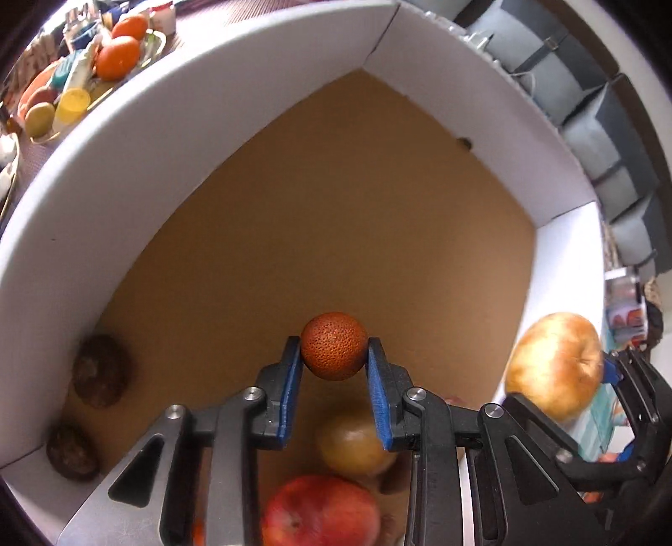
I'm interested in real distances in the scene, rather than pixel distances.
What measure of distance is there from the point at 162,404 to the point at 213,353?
4.7cm

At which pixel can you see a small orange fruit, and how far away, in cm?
[334,345], 10.8 cm

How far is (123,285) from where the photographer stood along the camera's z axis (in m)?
0.116

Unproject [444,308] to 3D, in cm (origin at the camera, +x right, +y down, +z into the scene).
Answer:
(8.1, 2.2, 17.7)

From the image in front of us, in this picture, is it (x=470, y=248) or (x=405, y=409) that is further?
(x=470, y=248)

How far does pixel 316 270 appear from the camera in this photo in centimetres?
15.4

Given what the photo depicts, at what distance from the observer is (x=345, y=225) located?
0.165 meters

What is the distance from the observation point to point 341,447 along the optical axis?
109mm

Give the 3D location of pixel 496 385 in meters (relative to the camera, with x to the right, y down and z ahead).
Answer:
(0.145, 0.095, 0.182)

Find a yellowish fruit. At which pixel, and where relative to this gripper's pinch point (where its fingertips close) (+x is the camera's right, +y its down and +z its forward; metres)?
(355, 447), offset (0.011, 0.048, -0.024)

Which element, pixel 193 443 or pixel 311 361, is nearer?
pixel 193 443

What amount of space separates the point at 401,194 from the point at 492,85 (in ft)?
0.493

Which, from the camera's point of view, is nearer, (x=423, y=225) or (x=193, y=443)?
(x=193, y=443)

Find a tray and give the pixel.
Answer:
(156, 44)

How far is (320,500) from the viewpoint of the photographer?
90mm

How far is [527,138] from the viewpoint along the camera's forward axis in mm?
173

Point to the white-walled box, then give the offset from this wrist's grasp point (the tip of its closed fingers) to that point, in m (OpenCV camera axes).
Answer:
(177,109), offset (-0.065, -0.106, -0.053)

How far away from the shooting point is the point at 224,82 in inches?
3.52

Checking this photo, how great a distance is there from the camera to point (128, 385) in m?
0.106

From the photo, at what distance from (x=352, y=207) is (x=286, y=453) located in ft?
0.532

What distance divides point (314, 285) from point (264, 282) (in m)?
0.029

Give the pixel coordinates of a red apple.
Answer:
[321,510]
